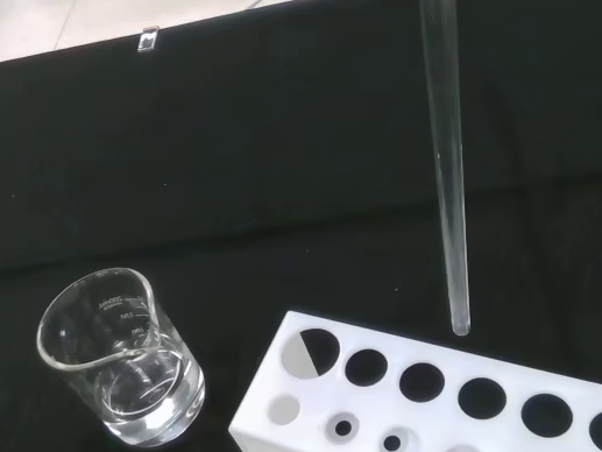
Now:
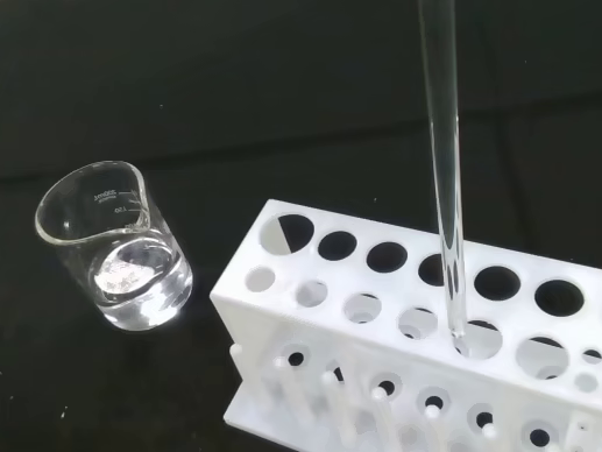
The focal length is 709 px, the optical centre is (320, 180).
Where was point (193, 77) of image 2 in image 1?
[197, 153]
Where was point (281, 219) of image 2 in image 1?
[303, 334]
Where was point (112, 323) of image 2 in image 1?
[119, 437]
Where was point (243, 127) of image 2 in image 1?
[252, 208]
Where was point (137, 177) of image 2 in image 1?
[144, 284]
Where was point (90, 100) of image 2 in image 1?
[90, 180]
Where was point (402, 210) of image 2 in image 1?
[426, 302]
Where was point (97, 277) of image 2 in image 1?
[103, 395]
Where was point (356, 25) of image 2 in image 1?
[364, 93]
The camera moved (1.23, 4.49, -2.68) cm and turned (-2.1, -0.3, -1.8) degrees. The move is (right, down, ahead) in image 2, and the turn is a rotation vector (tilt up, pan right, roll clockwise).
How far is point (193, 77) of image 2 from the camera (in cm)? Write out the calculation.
Match in image 1: (197, 153)
Lens distortion: small
Without the rotation = (197, 153) rotated by (2.1, 0.3, 1.8) degrees = (202, 123)
Disparity in y = 123 − 77 = 46 px
Pixels from centre = 123 − 180 = -57 px
Depth = (focal length × move down − pixels from centre × move ahead) ÷ disparity = (709 × 4.49 − (-57) × (-2.68)) ÷ 46 = (3183.41 − 152.76) ÷ 46 = 3030.65 ÷ 46 = 65.9 cm
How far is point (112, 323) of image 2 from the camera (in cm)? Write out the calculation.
Match in image 1: (119, 437)
Lens distortion: small
Without the rotation = (119, 437) rotated by (2.1, 0.3, 1.8) degrees = (118, 401)
Disparity in y = 401 − 323 = 78 px
Pixels from centre = 401 − 180 = 221 px
Depth = (focal length × move down − pixels from centre × move ahead) ÷ disparity = (709 × 4.49 − 221 × (-2.68)) ÷ 78 = (3183.41 − (-592.28)) ÷ 78 = 3775.69 ÷ 78 = 48.4 cm
